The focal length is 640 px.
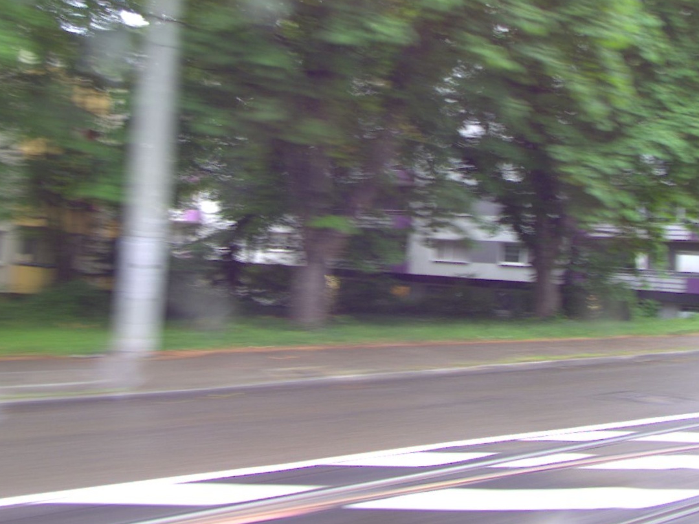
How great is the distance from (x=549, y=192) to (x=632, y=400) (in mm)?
14821

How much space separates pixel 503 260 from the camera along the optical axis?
38542mm

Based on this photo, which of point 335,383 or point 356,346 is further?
point 356,346

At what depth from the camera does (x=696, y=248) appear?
3542 centimetres

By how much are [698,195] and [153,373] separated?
669 inches

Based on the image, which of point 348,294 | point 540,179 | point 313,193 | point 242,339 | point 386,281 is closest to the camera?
point 242,339

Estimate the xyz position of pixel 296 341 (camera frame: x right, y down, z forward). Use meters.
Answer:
(-1.10, 1.55, 12.81)

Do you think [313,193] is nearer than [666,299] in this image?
Yes

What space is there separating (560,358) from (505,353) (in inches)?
56.4

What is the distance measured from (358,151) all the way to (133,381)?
11.4 metres

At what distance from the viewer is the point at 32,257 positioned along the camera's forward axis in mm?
27849

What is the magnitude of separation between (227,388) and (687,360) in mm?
10142

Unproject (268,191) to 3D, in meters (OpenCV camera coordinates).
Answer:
(-2.41, -2.00, 18.87)

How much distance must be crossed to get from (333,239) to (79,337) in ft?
20.3

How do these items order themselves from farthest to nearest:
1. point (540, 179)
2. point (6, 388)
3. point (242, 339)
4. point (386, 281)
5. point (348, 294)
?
point (386, 281), point (348, 294), point (540, 179), point (242, 339), point (6, 388)

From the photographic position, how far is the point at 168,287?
789 inches

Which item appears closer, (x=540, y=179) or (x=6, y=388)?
(x=6, y=388)

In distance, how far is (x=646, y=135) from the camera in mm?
17831

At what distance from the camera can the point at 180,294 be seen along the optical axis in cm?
2008

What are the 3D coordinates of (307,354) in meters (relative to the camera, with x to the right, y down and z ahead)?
(-0.77, 1.59, 11.25)

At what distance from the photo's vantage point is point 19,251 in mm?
26662

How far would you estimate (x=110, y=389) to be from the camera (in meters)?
8.14

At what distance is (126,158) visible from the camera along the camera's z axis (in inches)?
467
